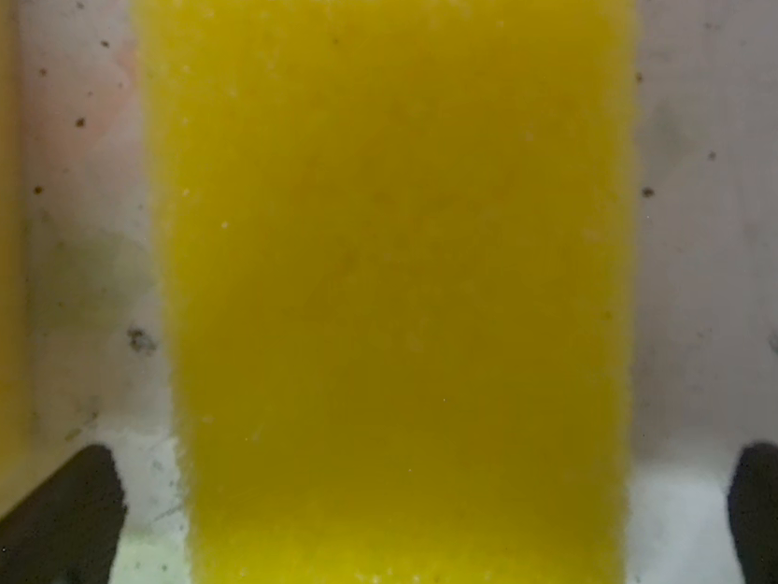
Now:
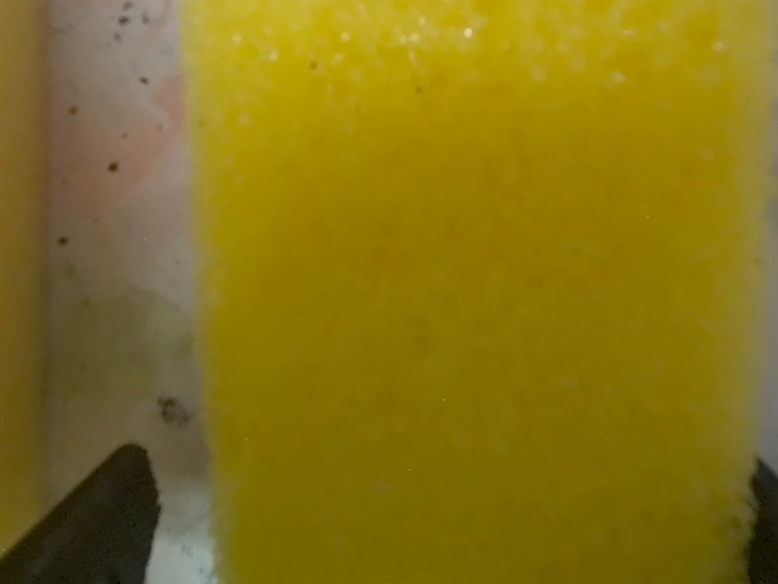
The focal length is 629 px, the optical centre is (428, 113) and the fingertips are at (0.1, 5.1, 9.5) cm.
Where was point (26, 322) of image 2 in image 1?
[6, 259]
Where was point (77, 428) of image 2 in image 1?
[57, 358]
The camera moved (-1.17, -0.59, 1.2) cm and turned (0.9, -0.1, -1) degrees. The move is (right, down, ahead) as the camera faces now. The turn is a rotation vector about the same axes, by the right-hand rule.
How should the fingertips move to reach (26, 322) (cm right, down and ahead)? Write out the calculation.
In image 1: (6, 259)
Lens distortion: small
Without the rotation = (6, 259) rotated by (-0.9, 0.1, 1) degrees = (3, 262)
Disparity in y = 262 - 322 = -60 px
Pixels from centre = 262 - 113 = 149 px
Depth = (focal length * move down - pixels from centre * move ahead) / disparity = (629 * (-0.59) - 149 * 1.2) / (-60) = (-371.11 - 178.8) / (-60) = -549.91 / (-60) = 9.2 cm
Right of the camera ≈ -5.9 cm
Down from the camera ≈ 2.8 cm
From the fingertips = (right, down, depth) - fingertips = (-5.9, 2.8, 9.2) - (0.1, 5.1, 9.5) = (-6.0, -2.3, -0.3) cm
Would the fingertips close on that exact spot? no
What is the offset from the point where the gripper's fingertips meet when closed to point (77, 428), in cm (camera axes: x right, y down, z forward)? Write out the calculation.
In image 1: (57, 358)
Lens distortion: small
Without the rotation = (57, 358) rotated by (-0.9, 0.1, 1) degrees = (52, 363)
Disparity in y = 363 - 428 = -65 px
Pixels from centre = 363 - 113 = 250 px
Depth = (focal length * move down - pixels from centre * move ahead) / disparity = (629 * (-0.59) - 250 * 1.2) / (-65) = (-371.11 - 300) / (-65) = -671.11 / (-65) = 10.3 cm
Right of the camera ≈ -5.8 cm
Down from the camera ≈ 4.8 cm
From the fingertips = (right, down, depth) - fingertips = (-5.8, 4.8, 10.3) - (0.1, 5.1, 9.5) = (-5.9, -0.3, 0.8) cm
Would the fingertips close on that exact spot? no
